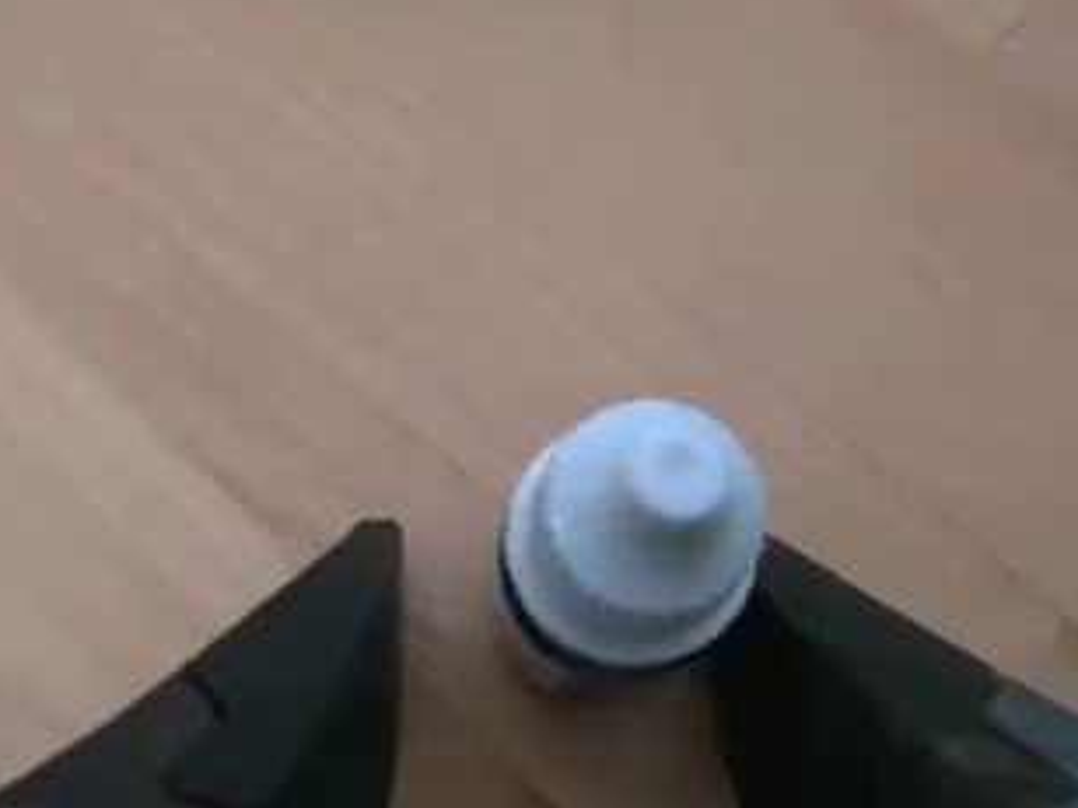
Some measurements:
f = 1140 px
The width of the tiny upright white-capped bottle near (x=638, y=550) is 1.9 centimeters.
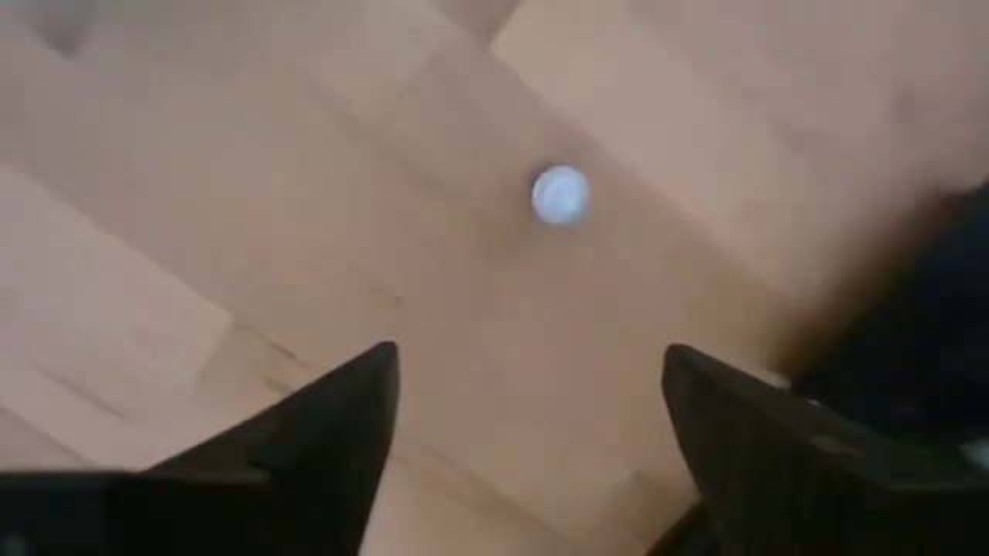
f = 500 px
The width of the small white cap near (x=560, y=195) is 2.0 centimeters.
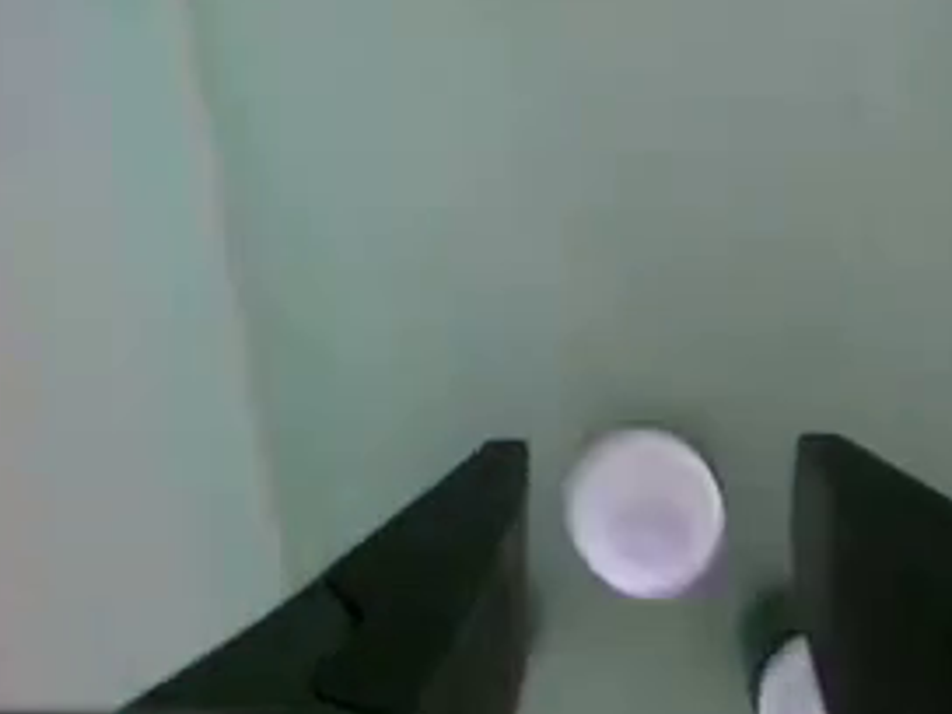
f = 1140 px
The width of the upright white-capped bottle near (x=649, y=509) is 1.9 centimeters.
